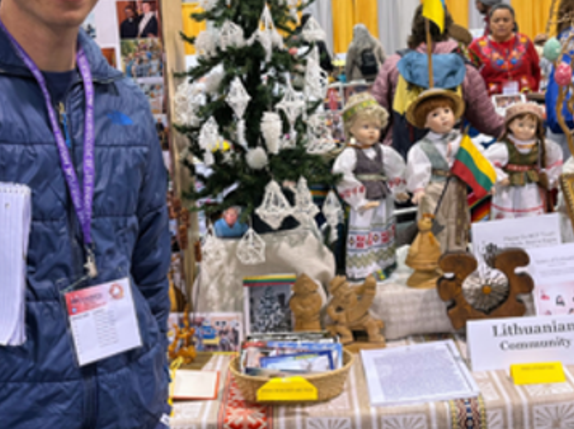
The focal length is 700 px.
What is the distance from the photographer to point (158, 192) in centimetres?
120

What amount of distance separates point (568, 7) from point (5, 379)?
3034mm

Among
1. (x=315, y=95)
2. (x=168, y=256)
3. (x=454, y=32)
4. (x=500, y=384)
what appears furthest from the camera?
(x=454, y=32)

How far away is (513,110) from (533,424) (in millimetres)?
938

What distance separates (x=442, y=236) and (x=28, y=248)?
4.96 ft

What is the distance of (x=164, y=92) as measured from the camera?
8.17 ft

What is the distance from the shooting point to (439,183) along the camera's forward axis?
2.22 meters

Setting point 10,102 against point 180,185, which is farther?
point 180,185

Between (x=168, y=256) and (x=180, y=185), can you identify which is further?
(x=180, y=185)

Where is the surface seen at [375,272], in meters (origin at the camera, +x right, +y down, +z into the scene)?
(0.28, 0.18, 2.22)

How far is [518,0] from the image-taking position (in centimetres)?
1188

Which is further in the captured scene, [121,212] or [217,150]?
[217,150]

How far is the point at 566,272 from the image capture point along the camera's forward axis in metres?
1.91

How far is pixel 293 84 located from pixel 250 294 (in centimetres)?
64

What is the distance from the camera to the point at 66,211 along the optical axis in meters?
1.00

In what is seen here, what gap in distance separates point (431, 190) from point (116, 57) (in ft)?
4.67

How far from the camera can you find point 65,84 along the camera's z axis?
102 cm

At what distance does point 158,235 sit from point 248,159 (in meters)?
0.88

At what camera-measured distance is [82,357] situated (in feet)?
3.27

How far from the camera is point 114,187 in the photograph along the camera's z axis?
1.05 meters

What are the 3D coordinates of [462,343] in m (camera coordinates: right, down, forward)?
(0.51, 0.37, 2.02)

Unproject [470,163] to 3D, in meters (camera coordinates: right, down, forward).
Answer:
(0.56, -0.16, 2.11)

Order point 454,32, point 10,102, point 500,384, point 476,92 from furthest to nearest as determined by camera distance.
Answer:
point 454,32 > point 476,92 > point 500,384 > point 10,102
